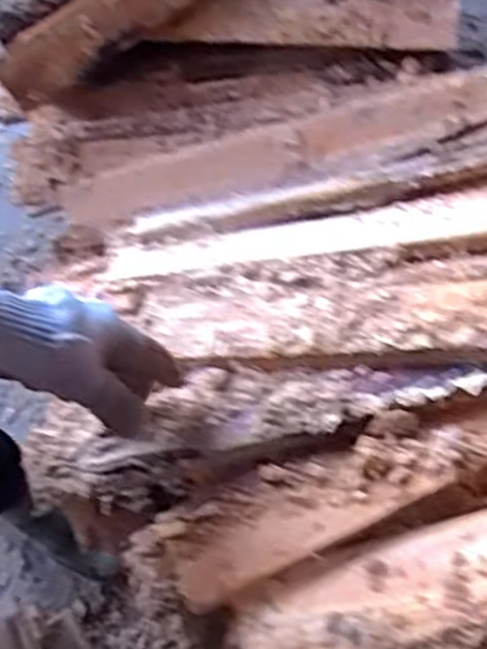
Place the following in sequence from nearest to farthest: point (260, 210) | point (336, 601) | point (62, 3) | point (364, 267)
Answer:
point (336, 601) < point (364, 267) < point (260, 210) < point (62, 3)

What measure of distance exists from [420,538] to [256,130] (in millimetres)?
528

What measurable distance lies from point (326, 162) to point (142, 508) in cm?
43.0

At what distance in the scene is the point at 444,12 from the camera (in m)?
0.927

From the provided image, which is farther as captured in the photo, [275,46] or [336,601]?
[275,46]

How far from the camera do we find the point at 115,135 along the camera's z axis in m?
0.973

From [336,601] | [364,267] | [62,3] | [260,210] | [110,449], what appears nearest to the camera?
[336,601]

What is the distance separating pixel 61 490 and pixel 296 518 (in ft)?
0.860

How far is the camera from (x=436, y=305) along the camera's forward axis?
24.37 inches

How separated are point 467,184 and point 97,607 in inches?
26.62

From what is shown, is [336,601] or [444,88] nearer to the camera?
[336,601]

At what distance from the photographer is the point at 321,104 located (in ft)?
3.115

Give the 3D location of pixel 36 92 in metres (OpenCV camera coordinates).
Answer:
(-0.243, -0.273, 0.945)

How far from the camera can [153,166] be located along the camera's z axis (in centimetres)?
94.2

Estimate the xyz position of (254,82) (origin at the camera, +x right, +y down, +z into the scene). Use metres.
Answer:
(0.013, -0.294, 0.968)

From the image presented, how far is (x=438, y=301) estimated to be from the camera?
24.49 inches

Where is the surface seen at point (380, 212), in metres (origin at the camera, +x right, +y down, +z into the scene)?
(0.134, -0.111, 0.790)

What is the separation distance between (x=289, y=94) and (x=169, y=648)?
61.6 cm

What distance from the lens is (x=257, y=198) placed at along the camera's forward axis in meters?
0.865

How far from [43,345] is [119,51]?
1.808 feet

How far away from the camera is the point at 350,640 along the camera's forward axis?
540 millimetres

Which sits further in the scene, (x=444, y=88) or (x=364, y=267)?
(x=444, y=88)

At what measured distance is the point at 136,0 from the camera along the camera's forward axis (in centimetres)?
92.4
